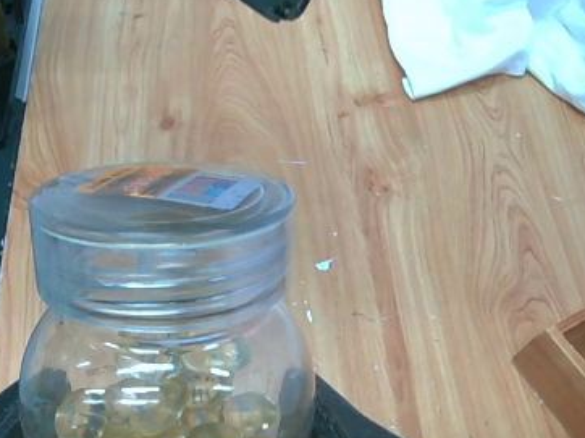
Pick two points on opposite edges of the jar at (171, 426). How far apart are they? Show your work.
True span ≈ 4.4 cm
Edges: (25, 426), (309, 426)
Span in pixels = 309 - 25 = 284 px
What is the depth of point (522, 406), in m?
0.393
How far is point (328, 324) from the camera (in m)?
0.419
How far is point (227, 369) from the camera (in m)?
0.084
